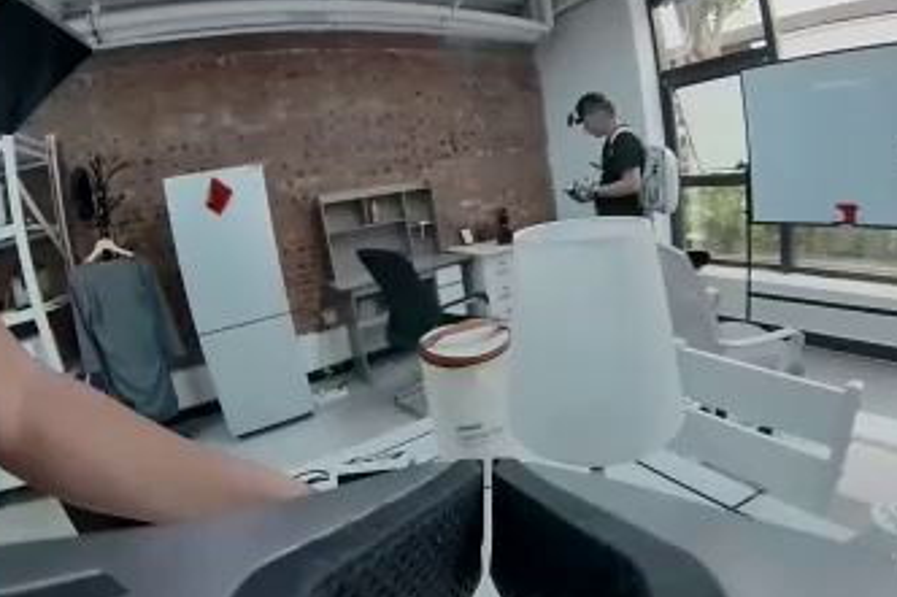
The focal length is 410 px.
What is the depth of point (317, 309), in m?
2.871
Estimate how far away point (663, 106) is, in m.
3.037
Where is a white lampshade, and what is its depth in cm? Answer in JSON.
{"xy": [593, 333], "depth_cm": 28.1}
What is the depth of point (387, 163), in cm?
308.5
